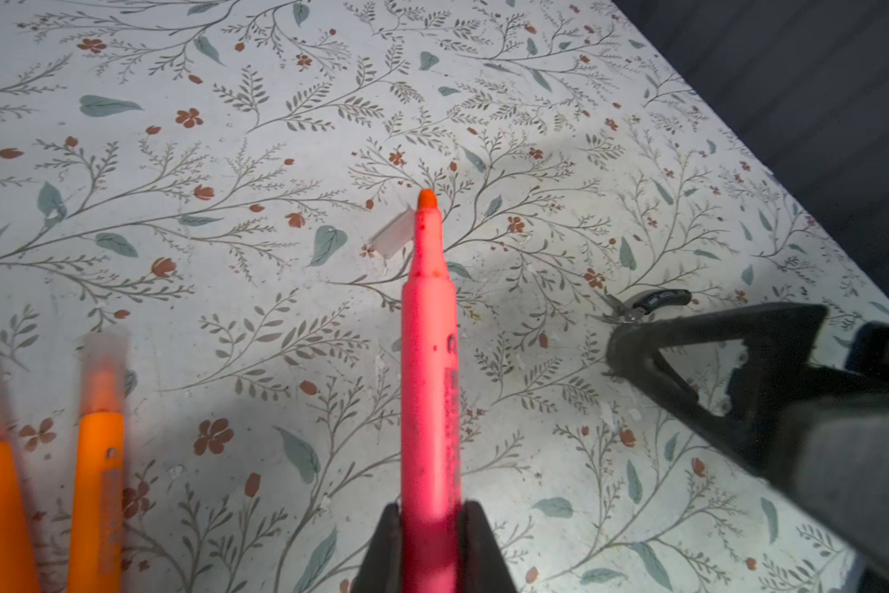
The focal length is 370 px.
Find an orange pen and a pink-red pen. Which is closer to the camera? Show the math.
Orange pen: pixel (94, 567), depth ≈ 13.8 cm
Pink-red pen: pixel (431, 494), depth ≈ 7.6 cm
Depths: 7.6 < 13.8
Answer: pink-red pen
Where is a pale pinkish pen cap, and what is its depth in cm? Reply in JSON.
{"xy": [105, 347], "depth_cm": 17.7}
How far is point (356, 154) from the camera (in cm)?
27.6
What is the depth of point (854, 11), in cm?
40.7
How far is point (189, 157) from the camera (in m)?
0.233
